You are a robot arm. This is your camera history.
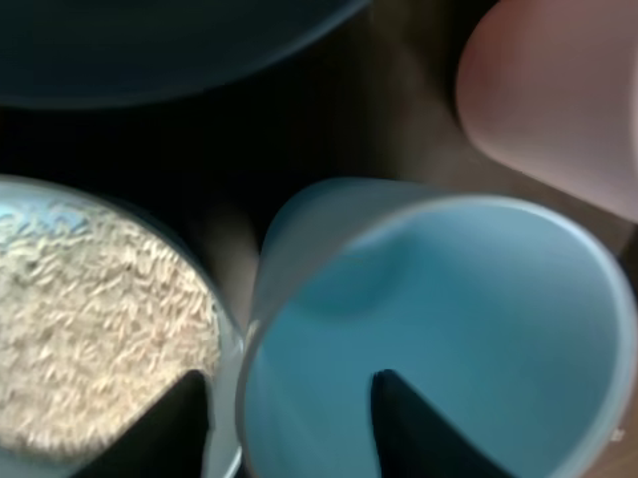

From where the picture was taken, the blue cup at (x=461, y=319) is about 12.5 centimeters away.
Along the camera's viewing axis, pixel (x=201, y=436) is 8.5 centimeters out.
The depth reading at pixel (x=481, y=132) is 13.9 centimeters.
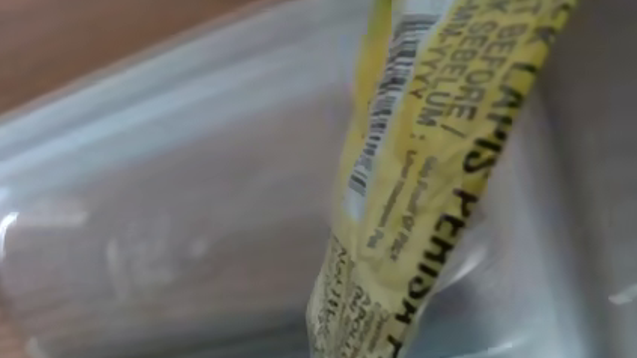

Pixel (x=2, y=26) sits 29.0 centimeters from the camera.
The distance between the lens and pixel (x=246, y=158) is 25.0 centimeters.
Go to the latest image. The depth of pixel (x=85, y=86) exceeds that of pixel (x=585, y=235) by 6.8 centimeters.
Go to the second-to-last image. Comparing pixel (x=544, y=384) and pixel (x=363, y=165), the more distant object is pixel (x=363, y=165).
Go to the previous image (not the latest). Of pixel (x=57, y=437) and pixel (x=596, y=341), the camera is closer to pixel (x=596, y=341).
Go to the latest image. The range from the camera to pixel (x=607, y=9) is 20.1 centimeters.
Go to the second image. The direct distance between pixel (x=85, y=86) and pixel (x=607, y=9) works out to 25.9 centimeters.
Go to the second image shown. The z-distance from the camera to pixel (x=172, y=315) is 26.9 centimeters.
